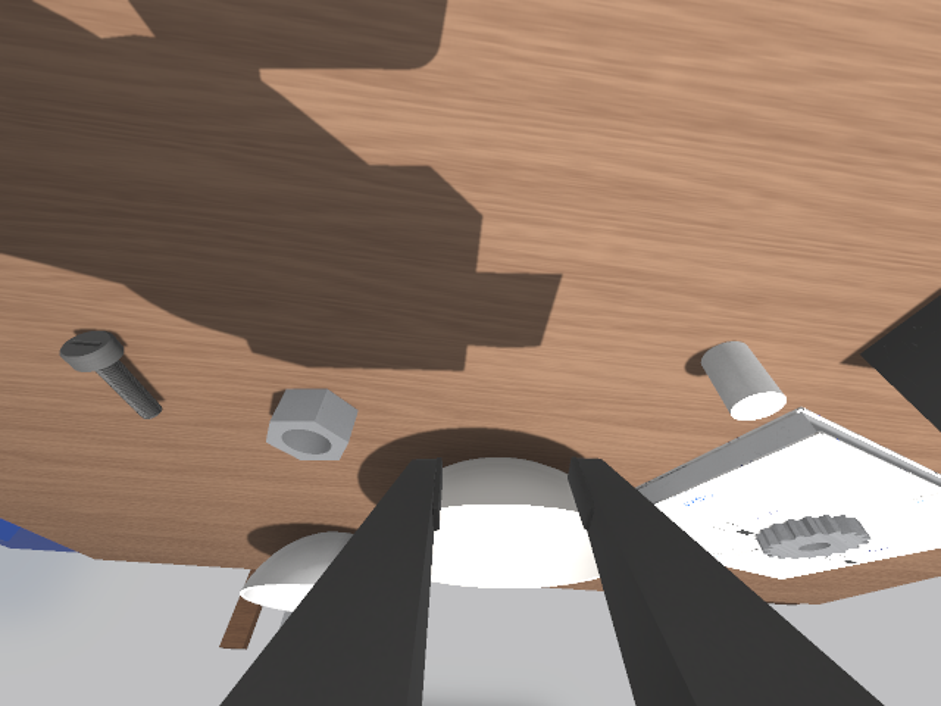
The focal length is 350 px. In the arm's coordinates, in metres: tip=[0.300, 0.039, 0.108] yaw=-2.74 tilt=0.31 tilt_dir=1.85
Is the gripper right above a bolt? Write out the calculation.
Bolt: pixel (106, 362)
Going straight down, the gripper lands at: (499, 323)
Gap right in the image ≈ -0.143 m
Gap up in the image ≈ -0.014 m
Image right, in the arm's axes = (cos(yaw), sin(yaw)) = (cos(-2.74), sin(-2.74)) = (-0.920, -0.391)
Image up, in the arm's axes = (-sin(yaw), cos(yaw)) = (0.391, -0.920)
Move = gap right * image right + gap up * image up = -0.143 * (-0.920, -0.391) + (-0.014) * (0.391, -0.920) = (0.126, 0.069) m
New position = tip + move = (0.300, 0.039) + (0.126, 0.069) = (0.426, 0.108) m
Distance to move = sqrt(0.126^2 + 0.069^2) = 0.144 m
Lined up (within 0.02 m)? 0.144 >= 0.02, so no
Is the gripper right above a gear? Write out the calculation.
Gear: pixel (809, 531)
Going straight down, the gripper lands at: (499, 323)
Gap right in the image ≈ 0.185 m
Gap up in the image ≈ -0.132 m
Image right, in the arm's axes = (cos(yaw), sin(yaw)) = (cos(-2.74), sin(-2.74)) = (-0.920, -0.391)
Image up, in the arm's axes = (-sin(yaw), cos(yaw)) = (0.391, -0.920)
Move = gap right * image right + gap up * image up = 0.185 * (-0.920, -0.391) + (-0.132) * (0.391, -0.920) = (-0.222, 0.049) m
New position = tip + move = (0.300, 0.039) + (-0.222, 0.049) = (0.078, 0.088) m
Distance to move = sqrt((-0.222)^2 + 0.049^2) = 0.227 m
Lined up (within 0.02 m)? 0.227 >= 0.02, so no
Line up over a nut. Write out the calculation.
Nut: pixel (315, 416)
Going straight down, the gripper lands at: (499, 323)
Gap right in the image ≈ -0.073 m
Gap up in the image ≈ -0.040 m
Image right, in the arm's axes = (cos(yaw), sin(yaw)) = (cos(-2.74), sin(-2.74)) = (-0.920, -0.391)
Image up, in the arm's axes = (-sin(yaw), cos(yaw)) = (0.391, -0.920)
Move = gap right * image right + gap up * image up = -0.073 * (-0.920, -0.391) + (-0.040) * (0.391, -0.920) = (0.052, 0.065) m
New position = tip + move = (0.300, 0.039) + (0.052, 0.065) = (0.352, 0.104) m
Distance to move = sqrt(0.052^2 + 0.065^2) = 0.083 m
Lined up to begin with (within 0.02 m)? 0.083 >= 0.02, so no
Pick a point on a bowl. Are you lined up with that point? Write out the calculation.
Bowl: pixel (509, 533)
Going straight down, the gripper lands at: (499, 323)
Gap right in the image ≈ 0.018 m
Gap up in the image ≈ -0.176 m
Image right, in the arm's axes = (cos(yaw), sin(yaw)) = (cos(-2.74), sin(-2.74)) = (-0.920, -0.391)
Image up, in the arm's axes = (-sin(yaw), cos(yaw)) = (0.391, -0.920)
Move = gap right * image right + gap up * image up = 0.018 * (-0.920, -0.391) + (-0.176) * (0.391, -0.920) = (-0.085, 0.155) m
New position = tip + move = (0.300, 0.039) + (-0.085, 0.155) = (0.215, 0.194) m
Distance to move = sqrt((-0.085)^2 + 0.155^2) = 0.177 m
Lined up (within 0.02 m)? 0.177 >= 0.02, so no
